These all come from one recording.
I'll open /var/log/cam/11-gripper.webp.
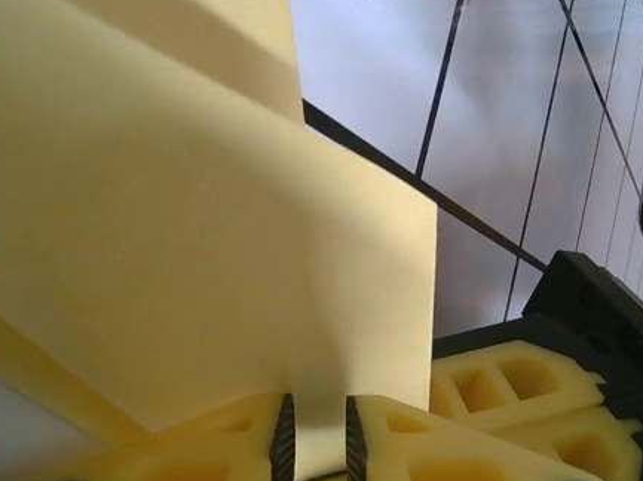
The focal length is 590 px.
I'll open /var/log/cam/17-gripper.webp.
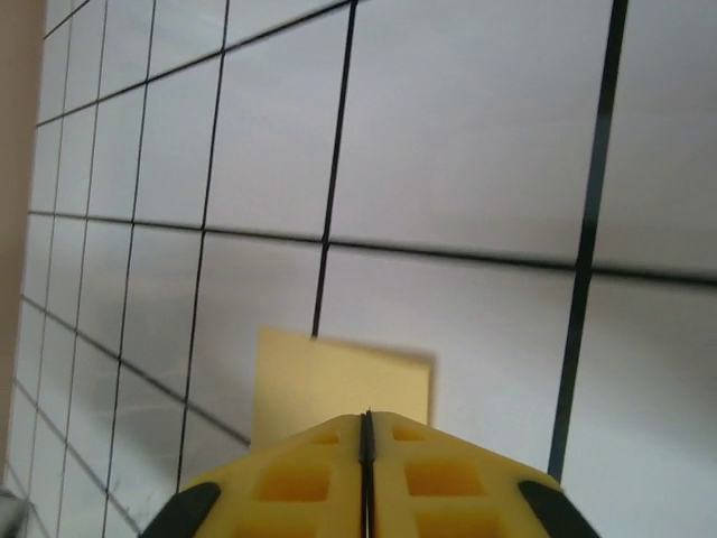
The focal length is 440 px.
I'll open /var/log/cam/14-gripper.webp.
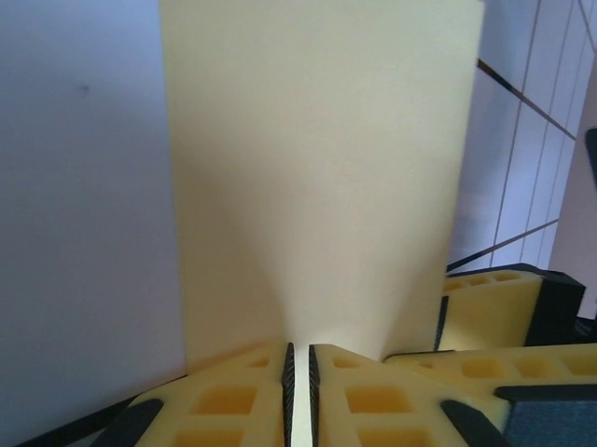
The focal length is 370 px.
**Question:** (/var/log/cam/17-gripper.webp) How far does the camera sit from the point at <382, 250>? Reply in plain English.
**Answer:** The point at <382, 250> sits 0.164m from the camera.

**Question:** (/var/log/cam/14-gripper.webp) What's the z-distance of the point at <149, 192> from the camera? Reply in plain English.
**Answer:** The distance between the lens and the point at <149, 192> is 0.066m.

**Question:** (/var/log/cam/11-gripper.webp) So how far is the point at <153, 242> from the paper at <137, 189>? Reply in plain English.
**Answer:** Taking depth into account, the point at <153, 242> and the paper at <137, 189> are 0.008m apart.

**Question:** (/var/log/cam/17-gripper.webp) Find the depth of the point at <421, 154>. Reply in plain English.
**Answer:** The point at <421, 154> is at a depth of 0.155m.

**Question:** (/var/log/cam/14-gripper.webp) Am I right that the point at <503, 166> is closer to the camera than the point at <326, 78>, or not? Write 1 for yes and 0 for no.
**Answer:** 0

